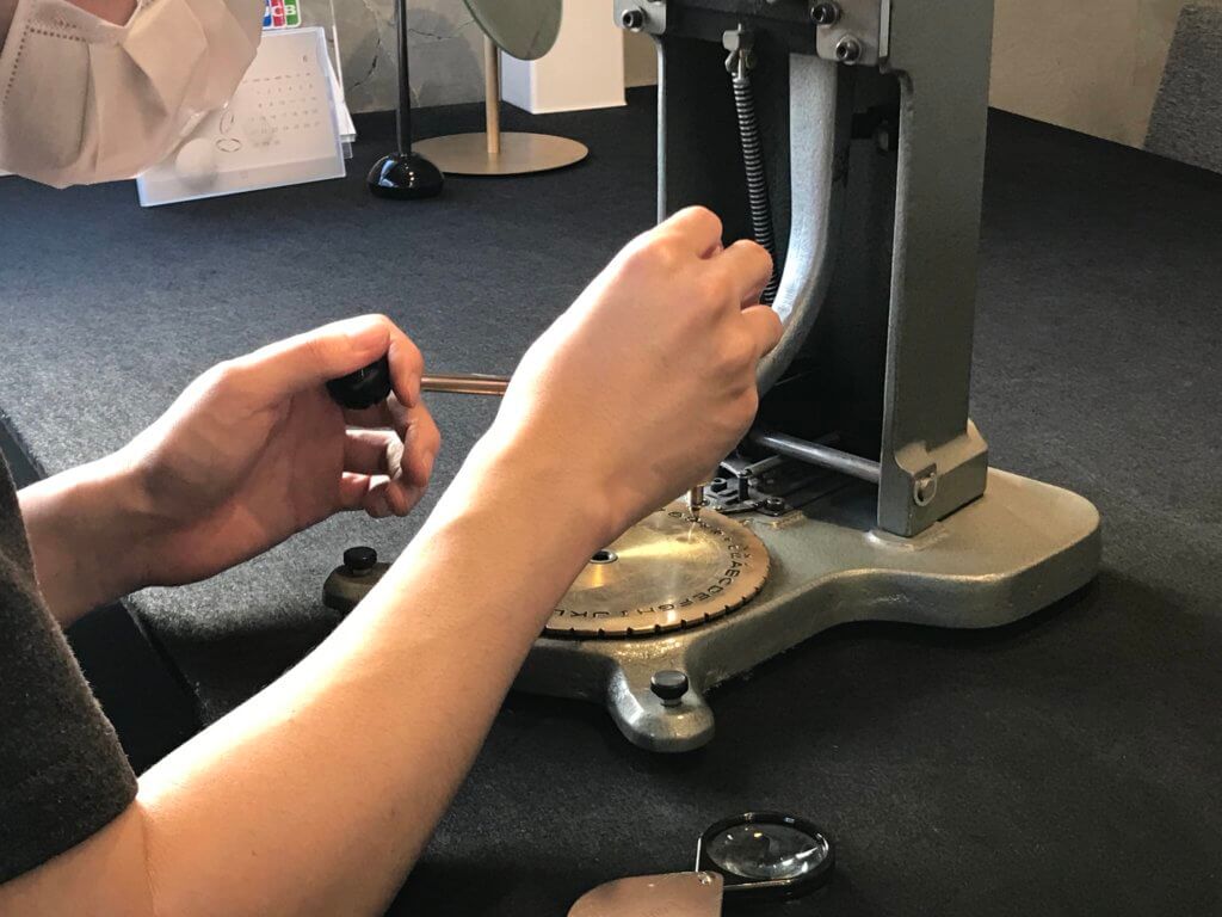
**Question:** closer one? the magnifying loupe at (766, 856) / the black coiled spring
Reply in plain English.
**Answer:** Between the magnifying loupe at (766, 856) and the black coiled spring, the one that comes first in depth is the magnifying loupe.

